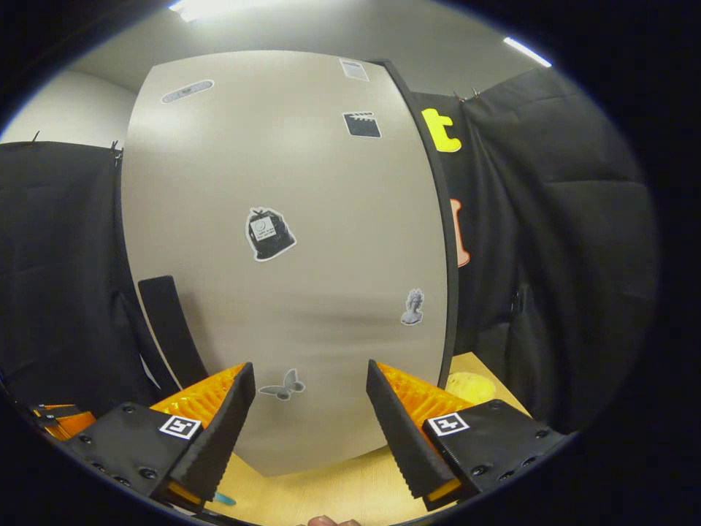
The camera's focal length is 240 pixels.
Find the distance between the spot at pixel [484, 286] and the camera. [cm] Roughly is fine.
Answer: 90
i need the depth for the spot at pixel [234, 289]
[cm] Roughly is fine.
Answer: 22
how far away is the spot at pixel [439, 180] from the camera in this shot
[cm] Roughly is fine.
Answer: 27
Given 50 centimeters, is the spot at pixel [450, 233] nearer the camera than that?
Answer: Yes.
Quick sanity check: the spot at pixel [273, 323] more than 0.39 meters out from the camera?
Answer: No.
